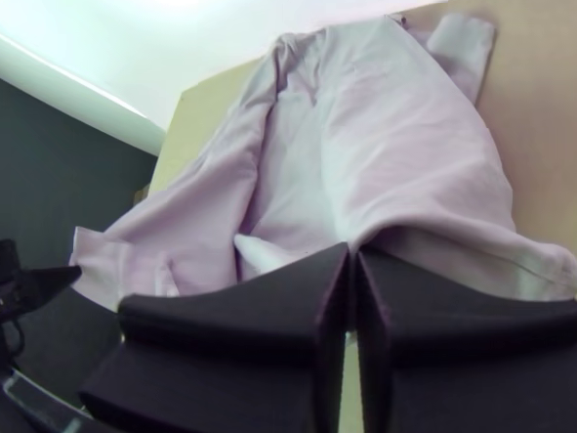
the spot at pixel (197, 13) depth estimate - 49 centimeters
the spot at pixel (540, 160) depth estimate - 21 centimeters
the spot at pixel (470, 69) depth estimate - 27 centimeters
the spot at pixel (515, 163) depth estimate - 23 centimeters
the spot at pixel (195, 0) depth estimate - 46 centimeters
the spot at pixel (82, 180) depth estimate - 146 centimeters
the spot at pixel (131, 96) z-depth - 93 centimeters
